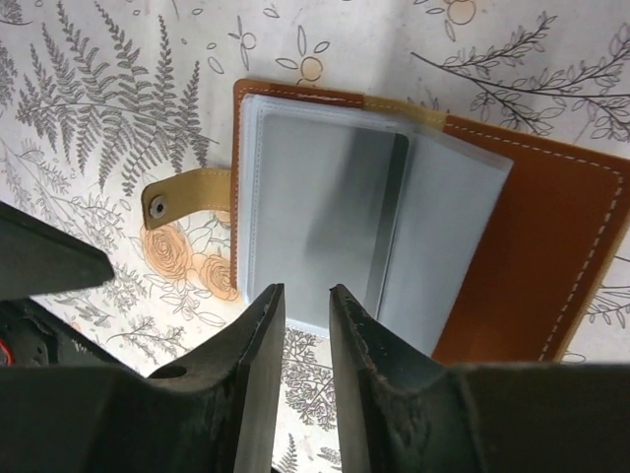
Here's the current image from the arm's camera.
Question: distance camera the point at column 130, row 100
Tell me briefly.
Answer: The distance between the lens and the point at column 130, row 100 is 220 millimeters.

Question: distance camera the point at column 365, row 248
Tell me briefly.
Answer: The distance between the lens and the point at column 365, row 248 is 163 millimeters.

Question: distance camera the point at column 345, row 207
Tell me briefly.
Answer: The distance between the lens and the point at column 345, row 207 is 159 millimeters.

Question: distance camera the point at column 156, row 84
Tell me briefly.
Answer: The distance between the lens and the point at column 156, row 84 is 209 millimeters.

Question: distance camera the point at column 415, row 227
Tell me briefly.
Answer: The distance between the lens and the point at column 415, row 227 is 148 millimeters.

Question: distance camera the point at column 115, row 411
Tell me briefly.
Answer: The distance between the lens and the point at column 115, row 411 is 32 millimeters.

